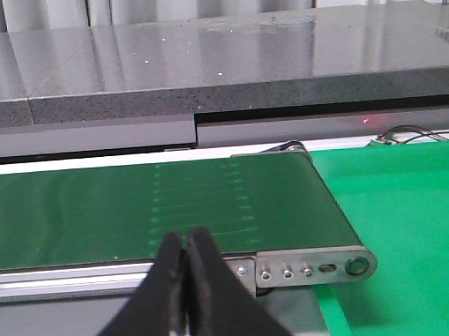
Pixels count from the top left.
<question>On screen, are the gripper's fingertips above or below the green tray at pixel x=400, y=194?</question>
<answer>The gripper's fingertips appear below the green tray at pixel x=400, y=194 in the image.</answer>
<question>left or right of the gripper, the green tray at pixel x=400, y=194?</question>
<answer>That's right.</answer>
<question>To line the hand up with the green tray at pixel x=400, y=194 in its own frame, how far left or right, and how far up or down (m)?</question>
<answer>Move the gripper 0.229 m to the right and 0.143 m down.</answer>
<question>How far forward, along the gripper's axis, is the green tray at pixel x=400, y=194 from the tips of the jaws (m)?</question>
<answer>Close to 0.324 m.</answer>
